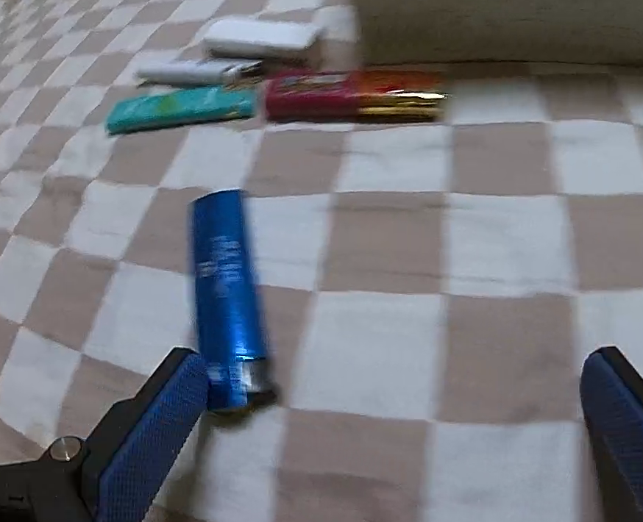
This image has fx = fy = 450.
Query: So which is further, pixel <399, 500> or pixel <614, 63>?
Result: Pixel <614, 63>.
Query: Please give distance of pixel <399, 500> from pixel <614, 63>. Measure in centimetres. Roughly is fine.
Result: Approx. 20 cm.
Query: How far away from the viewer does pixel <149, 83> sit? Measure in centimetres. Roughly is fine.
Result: Approx. 22 cm.
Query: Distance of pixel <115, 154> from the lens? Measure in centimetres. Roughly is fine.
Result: Approx. 20 cm.
